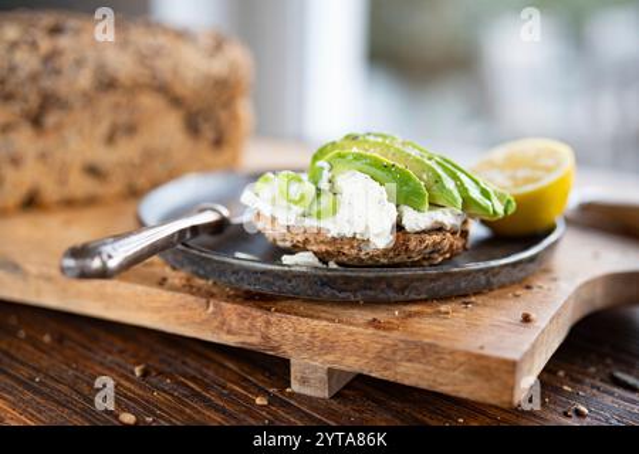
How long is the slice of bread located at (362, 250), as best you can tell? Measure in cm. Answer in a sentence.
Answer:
The length of the slice of bread located at (362, 250) is about 9.4cm.
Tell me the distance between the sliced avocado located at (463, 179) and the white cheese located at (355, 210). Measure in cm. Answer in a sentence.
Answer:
The distance separating the sliced avocado located at (463, 179) and the white cheese located at (355, 210) is roughly 5.8cm.
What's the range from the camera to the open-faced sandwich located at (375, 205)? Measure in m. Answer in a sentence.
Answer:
Along the camera's viewing axis, the open-faced sandwich located at (375, 205) is 0.535m out.
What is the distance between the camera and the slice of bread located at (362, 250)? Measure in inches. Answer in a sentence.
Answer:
Relative to the camera, the slice of bread located at (362, 250) sits at a depth of 21.5in.
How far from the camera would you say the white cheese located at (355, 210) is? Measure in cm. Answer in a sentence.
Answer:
Measured from the camera, the white cheese located at (355, 210) is 53.7cm away.
